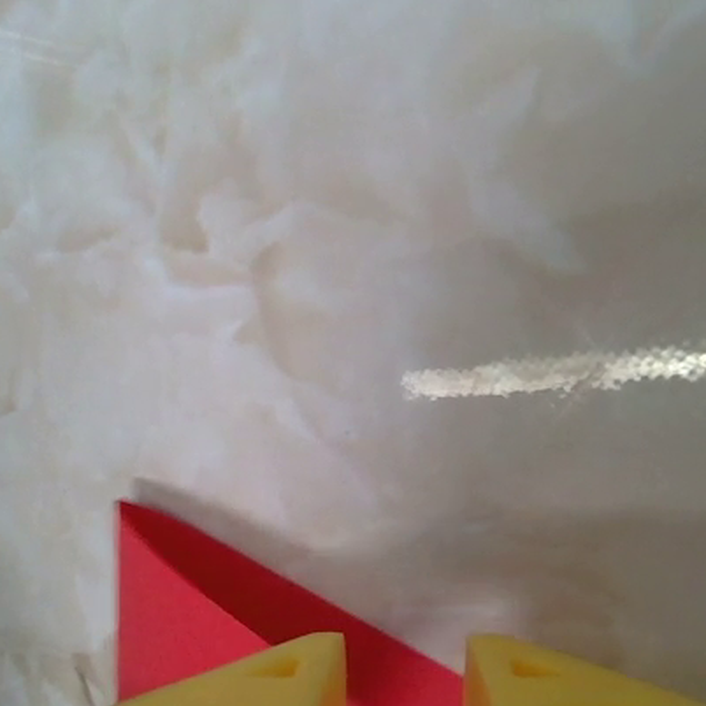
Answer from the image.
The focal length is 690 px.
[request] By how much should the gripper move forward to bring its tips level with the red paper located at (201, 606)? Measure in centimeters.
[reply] 3 cm.
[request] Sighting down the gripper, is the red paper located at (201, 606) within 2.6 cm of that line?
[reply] Nope.
